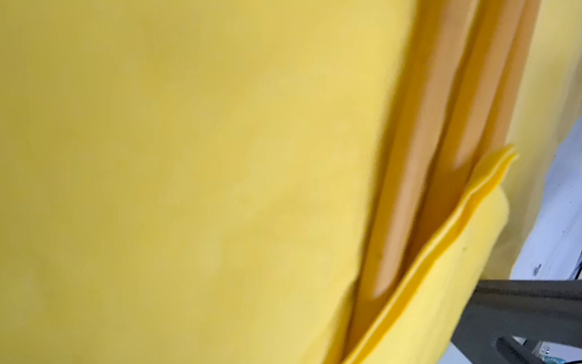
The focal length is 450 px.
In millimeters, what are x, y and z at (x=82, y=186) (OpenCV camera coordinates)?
(-19, 1, 40)

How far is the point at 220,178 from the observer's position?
4.8 centimetres

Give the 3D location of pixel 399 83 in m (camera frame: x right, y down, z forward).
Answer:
(0.015, -0.012, 0.068)

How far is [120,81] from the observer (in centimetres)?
4.0

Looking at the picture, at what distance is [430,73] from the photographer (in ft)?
0.23

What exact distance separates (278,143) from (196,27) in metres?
0.01

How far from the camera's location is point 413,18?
6.5 cm

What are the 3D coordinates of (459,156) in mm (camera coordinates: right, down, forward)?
(31, -4, 87)

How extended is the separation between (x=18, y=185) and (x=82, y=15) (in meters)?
0.01

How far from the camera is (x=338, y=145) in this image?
0.06 m

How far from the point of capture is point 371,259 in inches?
3.32

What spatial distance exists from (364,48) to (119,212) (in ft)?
0.11

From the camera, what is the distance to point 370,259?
0.08m

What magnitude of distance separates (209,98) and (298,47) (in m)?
0.01

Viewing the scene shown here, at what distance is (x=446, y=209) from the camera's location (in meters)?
0.09

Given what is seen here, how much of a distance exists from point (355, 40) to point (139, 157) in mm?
29

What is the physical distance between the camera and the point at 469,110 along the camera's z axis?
0.08 metres

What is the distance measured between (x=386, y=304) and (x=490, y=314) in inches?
2.62
